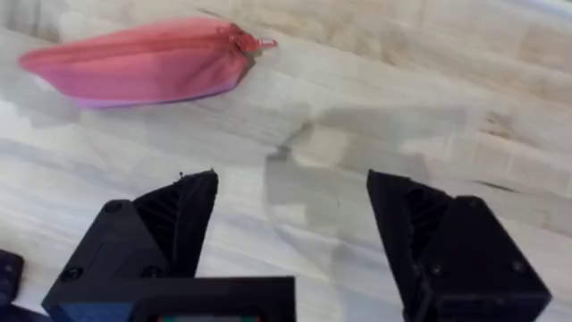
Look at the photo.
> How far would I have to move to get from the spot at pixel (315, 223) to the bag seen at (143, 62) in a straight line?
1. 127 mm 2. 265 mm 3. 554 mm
2.
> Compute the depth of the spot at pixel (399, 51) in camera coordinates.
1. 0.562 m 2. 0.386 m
2.
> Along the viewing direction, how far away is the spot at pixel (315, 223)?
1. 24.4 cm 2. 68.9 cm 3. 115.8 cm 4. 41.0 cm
4.
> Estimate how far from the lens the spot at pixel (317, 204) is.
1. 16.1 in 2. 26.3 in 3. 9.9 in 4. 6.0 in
1.
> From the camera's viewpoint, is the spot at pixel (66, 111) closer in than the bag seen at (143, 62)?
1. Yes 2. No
2.
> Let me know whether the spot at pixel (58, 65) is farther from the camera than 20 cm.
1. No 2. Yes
2.
